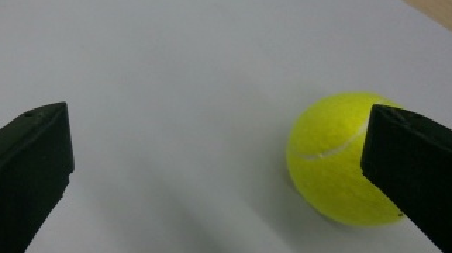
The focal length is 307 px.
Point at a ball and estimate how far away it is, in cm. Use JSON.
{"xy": [340, 159], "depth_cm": 13.4}
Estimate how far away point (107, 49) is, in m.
0.21
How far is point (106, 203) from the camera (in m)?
0.17
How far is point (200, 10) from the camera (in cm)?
23.8
